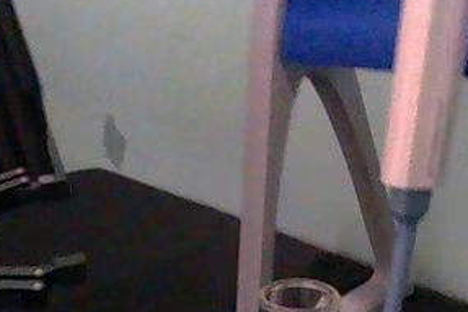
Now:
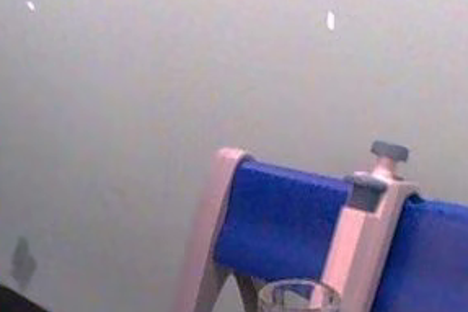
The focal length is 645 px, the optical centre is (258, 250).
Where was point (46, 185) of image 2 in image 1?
[116, 53]
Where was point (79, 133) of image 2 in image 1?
out of view
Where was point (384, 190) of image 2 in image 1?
out of view
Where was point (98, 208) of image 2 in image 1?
[170, 62]
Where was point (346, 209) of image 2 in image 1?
out of view
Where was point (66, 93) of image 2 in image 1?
out of view
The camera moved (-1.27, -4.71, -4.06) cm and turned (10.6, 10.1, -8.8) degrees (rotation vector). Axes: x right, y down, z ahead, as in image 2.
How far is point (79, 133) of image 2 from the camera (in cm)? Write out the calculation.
Match in image 1: out of view, so can't triangulate
Depth ≈ 72.4 cm
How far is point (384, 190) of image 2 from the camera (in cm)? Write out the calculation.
Match in image 1: out of view, so can't triangulate
Depth ≈ 30.5 cm
